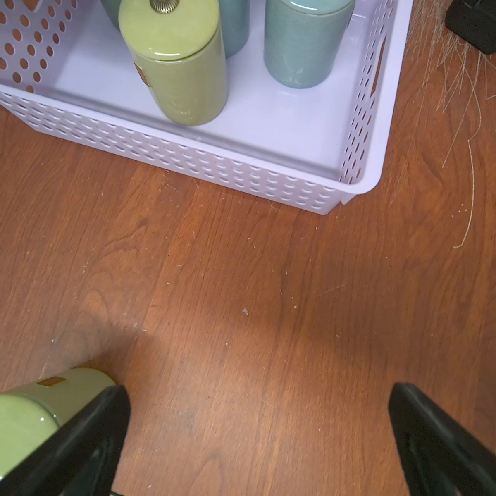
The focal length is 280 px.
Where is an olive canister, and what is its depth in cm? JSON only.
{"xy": [170, 32], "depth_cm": 20.5}
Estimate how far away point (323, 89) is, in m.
0.302
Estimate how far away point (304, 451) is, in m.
0.233
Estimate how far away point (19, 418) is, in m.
0.154
